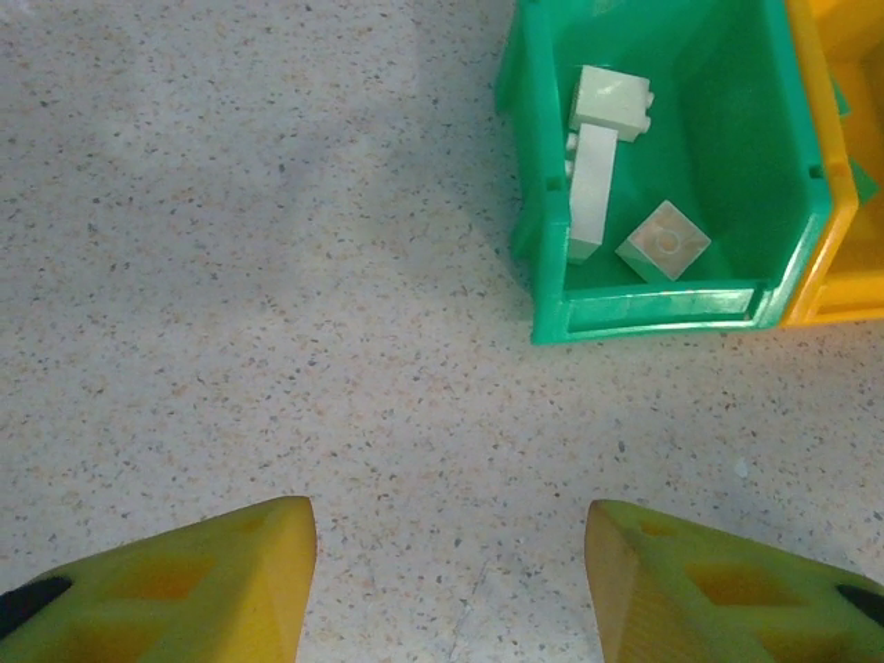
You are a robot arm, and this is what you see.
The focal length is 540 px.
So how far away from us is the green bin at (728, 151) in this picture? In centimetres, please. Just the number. 27.4
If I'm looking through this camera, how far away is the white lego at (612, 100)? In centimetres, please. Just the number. 29.4
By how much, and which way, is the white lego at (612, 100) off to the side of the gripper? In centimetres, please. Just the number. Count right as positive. +8.8
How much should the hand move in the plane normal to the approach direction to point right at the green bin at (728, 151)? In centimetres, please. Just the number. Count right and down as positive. [+14.2, -3.1]
